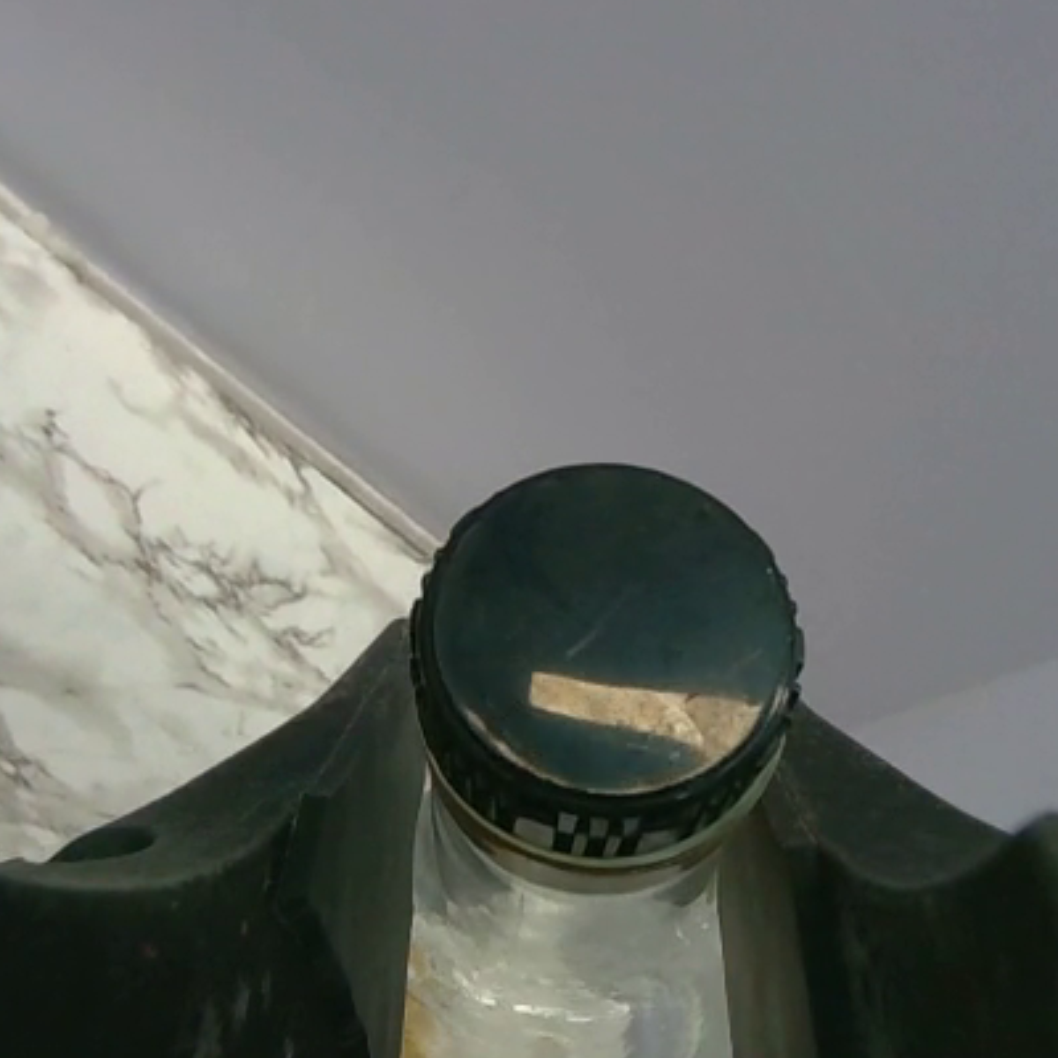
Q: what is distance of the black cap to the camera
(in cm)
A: 9.9
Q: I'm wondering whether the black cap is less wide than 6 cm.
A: yes
